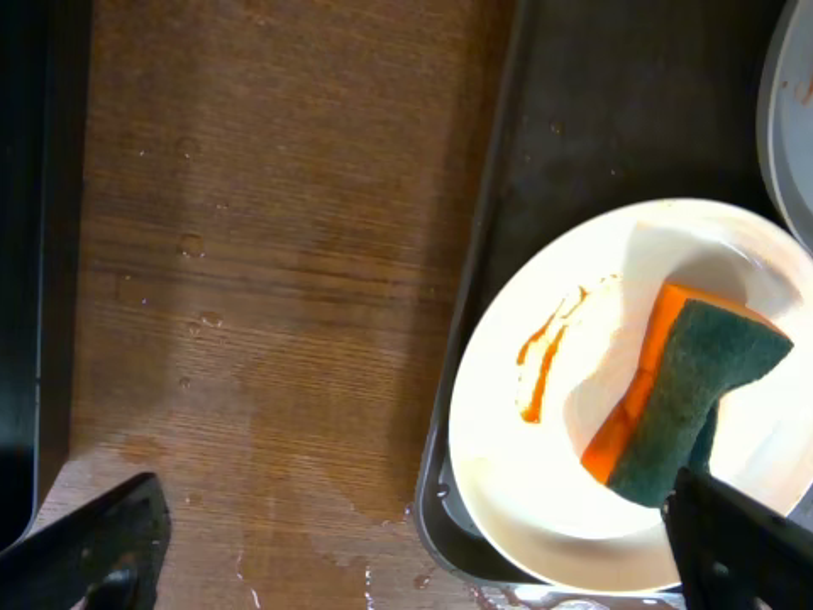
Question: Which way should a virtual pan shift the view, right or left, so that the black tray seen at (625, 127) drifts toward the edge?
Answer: left

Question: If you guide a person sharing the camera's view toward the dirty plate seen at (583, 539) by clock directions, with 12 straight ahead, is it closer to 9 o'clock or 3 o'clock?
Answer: 3 o'clock

